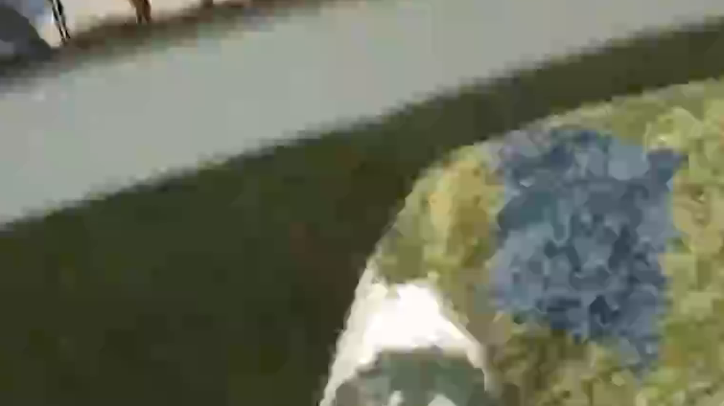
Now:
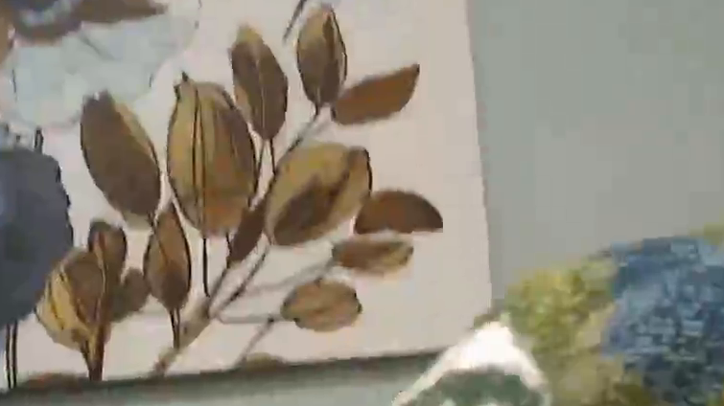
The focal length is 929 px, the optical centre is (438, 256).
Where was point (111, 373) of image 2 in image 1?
[160, 10]
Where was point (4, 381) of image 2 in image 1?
[56, 36]
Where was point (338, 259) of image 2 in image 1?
out of view
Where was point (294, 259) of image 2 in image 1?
out of view
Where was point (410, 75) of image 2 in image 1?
out of view
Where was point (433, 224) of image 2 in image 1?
out of view
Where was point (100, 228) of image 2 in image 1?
out of view
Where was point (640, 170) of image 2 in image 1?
out of view
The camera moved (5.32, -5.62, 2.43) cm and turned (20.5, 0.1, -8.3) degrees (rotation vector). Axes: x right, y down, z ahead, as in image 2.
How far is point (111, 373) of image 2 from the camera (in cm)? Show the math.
Same point in image 1: (160, 10)
Lens distortion: small
Without the rotation = (160, 10) rotated by (-20.5, -0.1, 8.3) degrees = (182, 311)
Disparity in x = 182 - 111 = 71 px
Pixels from centre = 182 - 438 = -256 px
Depth = (focal length * move right - pixels from centre * move ahead) / disparity = (929 * 5.32 - (-256) * 2.43) / 71 = (4942.28 - (-622.08)) / 71 = 5564.36 / 71 = 78.4 cm
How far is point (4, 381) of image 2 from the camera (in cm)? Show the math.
Same point in image 1: (56, 36)
Lens distortion: too large to triangulate
Estimated depth ≈ 76.1 cm
